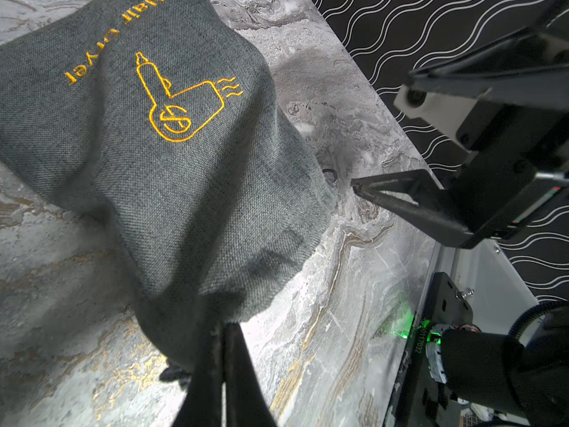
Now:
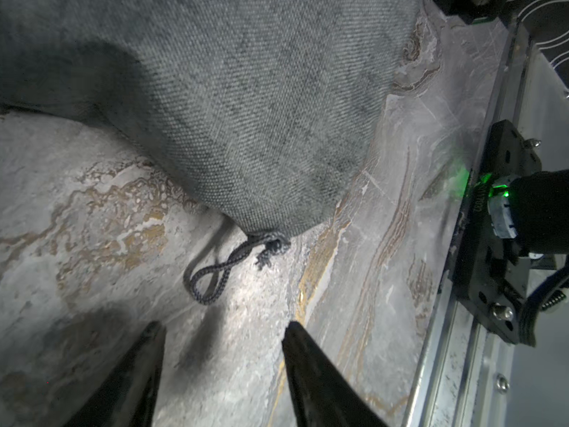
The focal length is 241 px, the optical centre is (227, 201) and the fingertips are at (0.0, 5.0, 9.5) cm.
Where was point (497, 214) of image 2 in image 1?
[432, 359]
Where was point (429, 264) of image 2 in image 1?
[376, 399]
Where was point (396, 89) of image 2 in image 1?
[358, 242]
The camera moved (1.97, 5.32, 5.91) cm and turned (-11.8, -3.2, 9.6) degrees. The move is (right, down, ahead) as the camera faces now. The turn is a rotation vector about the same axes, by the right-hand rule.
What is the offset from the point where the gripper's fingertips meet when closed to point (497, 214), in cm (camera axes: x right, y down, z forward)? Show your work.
Match in image 1: (432, 359)
Lens distortion: small, but non-square pixels can throw off triangulation
Depth ≈ 20.7 cm
Right of the camera = (x - centre x) * depth / focal length = (497 - 227) * 20.7 / 241 = 23.2 cm
Down from the camera = (y - centre y) * depth / focal length = (214 - 201) * 20.7 / 241 = 1.1 cm
Offset = (right, down, depth) - fingertips = (23.2, 1.1, 20.7) - (0.0, 5.0, 9.5) = (23.2, -3.9, 11.2) cm
Would closing now pinch that exact spot? no
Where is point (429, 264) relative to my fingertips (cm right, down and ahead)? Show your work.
Match in image 1: (376, 399)
Lens distortion: small, but non-square pixels can throw off triangulation
Depth ≈ 19.0 cm
Right of the camera ≈ 16.0 cm
Down from the camera ≈ 4.7 cm
Offset = (right, down, depth) - fingertips = (16.0, 4.7, 19.0) - (0.0, 5.0, 9.5) = (16.0, -0.3, 9.5) cm
Would closing now pinch that exact spot? no
